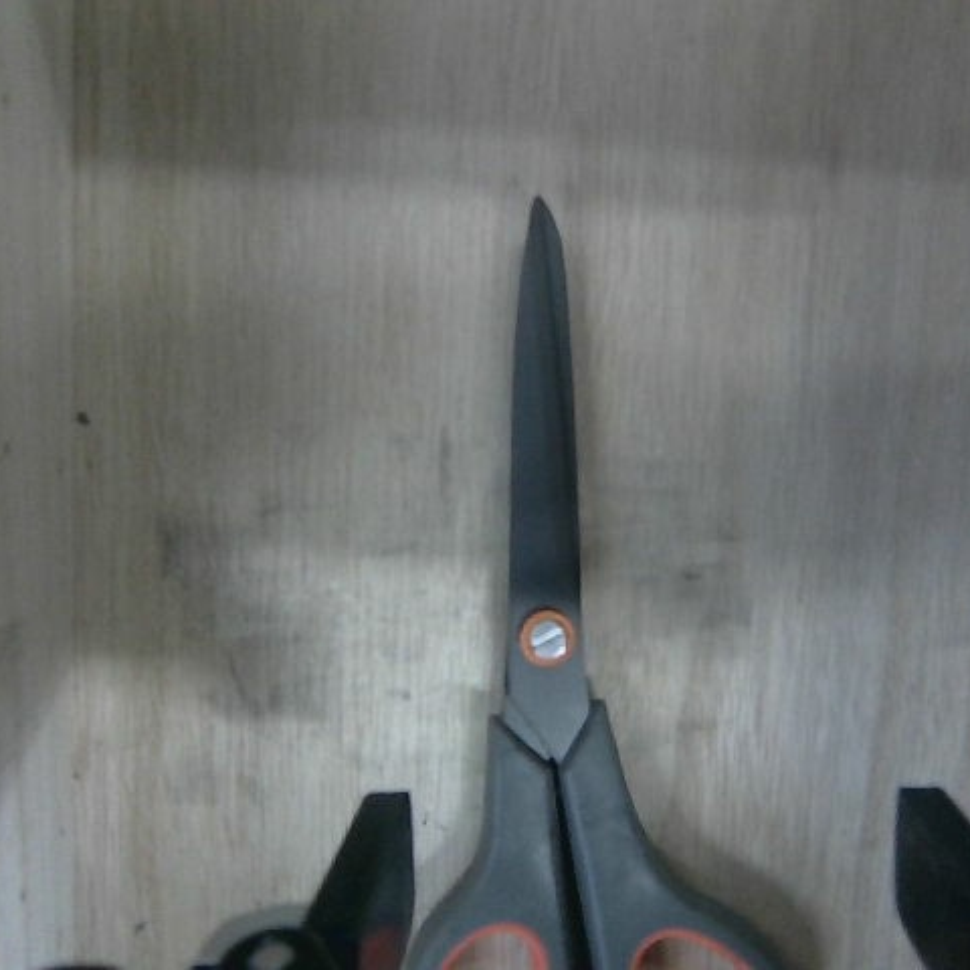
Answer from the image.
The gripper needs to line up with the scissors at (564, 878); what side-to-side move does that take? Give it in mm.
Just about 15 millimeters left.
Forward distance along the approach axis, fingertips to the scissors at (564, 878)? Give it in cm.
Estimated 2.1 centimeters.
